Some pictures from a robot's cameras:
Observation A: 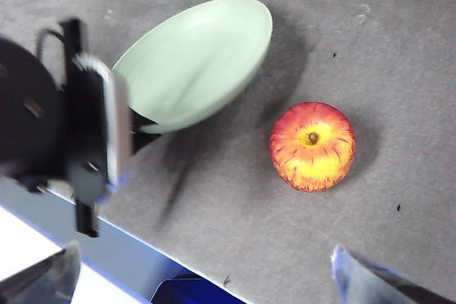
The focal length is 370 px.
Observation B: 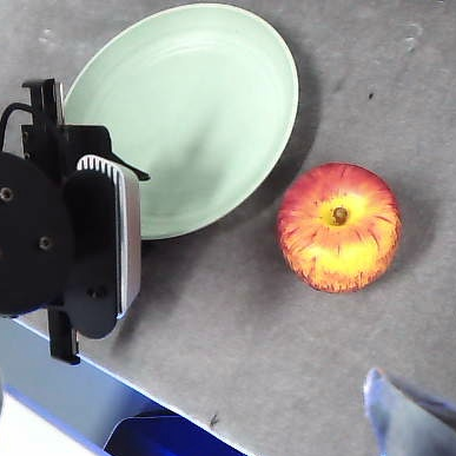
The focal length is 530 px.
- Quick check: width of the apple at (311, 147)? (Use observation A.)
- approx. 6.5 cm
